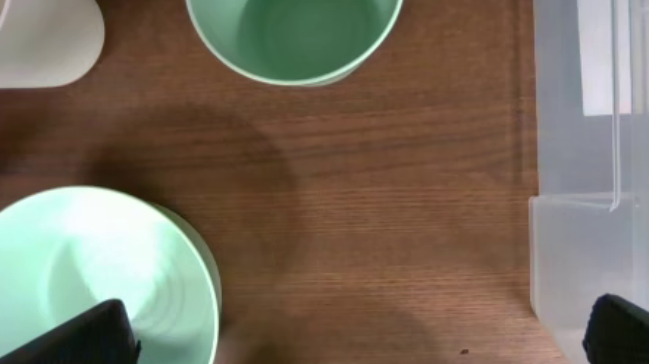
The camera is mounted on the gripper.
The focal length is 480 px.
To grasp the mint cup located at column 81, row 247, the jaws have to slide left.
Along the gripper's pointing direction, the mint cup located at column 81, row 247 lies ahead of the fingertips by 13 cm.
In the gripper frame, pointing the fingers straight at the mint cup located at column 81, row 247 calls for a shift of 15 cm left and 8 cm down.
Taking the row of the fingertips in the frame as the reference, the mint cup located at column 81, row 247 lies above it.
